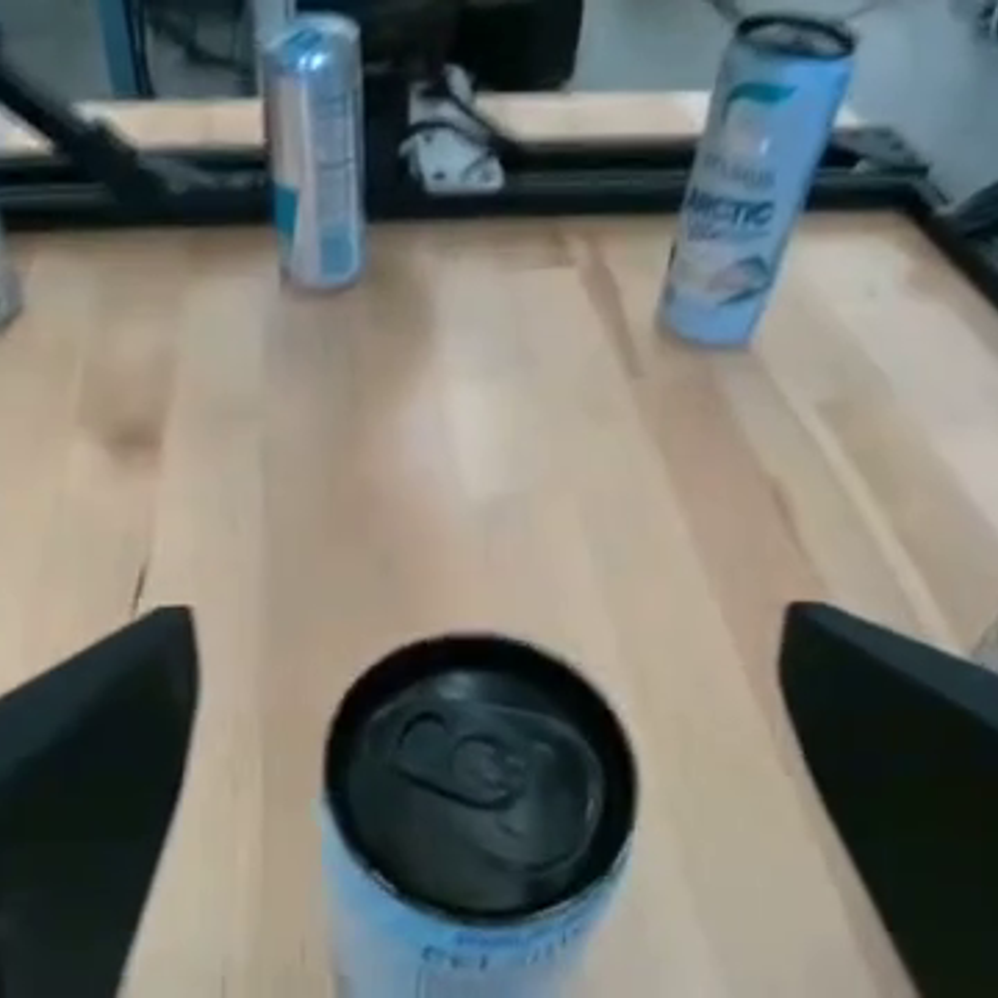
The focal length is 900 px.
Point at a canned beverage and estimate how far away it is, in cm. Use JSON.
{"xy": [788, 56], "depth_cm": 39.3}
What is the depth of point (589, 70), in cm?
271.8
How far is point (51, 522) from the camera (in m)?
0.395
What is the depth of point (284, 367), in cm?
47.4
